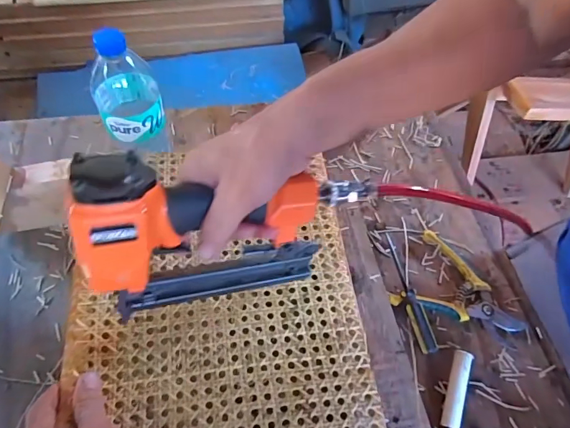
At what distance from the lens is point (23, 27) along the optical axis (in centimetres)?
163.1

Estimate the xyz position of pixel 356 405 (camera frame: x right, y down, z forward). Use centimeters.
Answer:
(7.0, 18.8, 40.5)

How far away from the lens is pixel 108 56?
439 mm

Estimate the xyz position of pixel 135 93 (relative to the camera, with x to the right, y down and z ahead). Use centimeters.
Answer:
(-19.6, -15.9, 54.6)

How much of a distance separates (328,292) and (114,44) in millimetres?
353

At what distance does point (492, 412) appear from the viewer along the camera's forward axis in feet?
1.70

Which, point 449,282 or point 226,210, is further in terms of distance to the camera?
point 449,282

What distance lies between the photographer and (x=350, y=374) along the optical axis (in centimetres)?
42.3

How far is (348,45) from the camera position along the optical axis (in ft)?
6.70

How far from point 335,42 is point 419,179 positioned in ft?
4.93

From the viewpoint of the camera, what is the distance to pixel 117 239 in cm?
29.5

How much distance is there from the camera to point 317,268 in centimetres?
48.1

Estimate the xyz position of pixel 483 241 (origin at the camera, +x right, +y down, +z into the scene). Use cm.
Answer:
(31.3, 4.4, 65.5)

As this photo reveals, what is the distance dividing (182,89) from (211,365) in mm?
1559

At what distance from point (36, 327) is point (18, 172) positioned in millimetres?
205

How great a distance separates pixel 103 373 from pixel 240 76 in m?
1.60

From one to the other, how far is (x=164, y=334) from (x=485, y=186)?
153.9 cm

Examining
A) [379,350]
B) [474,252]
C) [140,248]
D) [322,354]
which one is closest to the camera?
[140,248]

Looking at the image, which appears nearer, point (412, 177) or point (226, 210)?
point (226, 210)

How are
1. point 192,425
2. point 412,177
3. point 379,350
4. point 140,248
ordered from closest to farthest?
point 140,248
point 192,425
point 379,350
point 412,177

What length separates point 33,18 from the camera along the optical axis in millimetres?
1601

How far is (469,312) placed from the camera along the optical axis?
1.905ft
